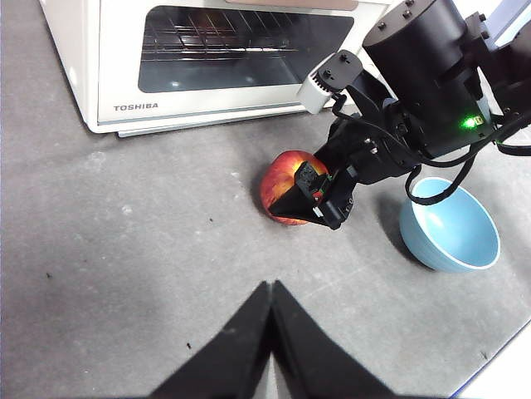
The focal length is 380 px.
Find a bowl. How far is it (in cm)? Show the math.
Pixel: (450, 234)
Opposite edges: (406, 244), (494, 223)
Apparent size = √((494 − 406)² + (244 − 223)²) = 90 px
True size ≈ 11.2 cm
Depth = focal length × true size / apparent size = 380 × 11.2 / 90 = 47.3 cm
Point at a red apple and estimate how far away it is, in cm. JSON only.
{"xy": [279, 179], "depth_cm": 37.3}
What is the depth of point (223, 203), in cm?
39.8
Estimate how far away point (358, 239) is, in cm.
44.1
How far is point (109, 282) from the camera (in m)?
0.312
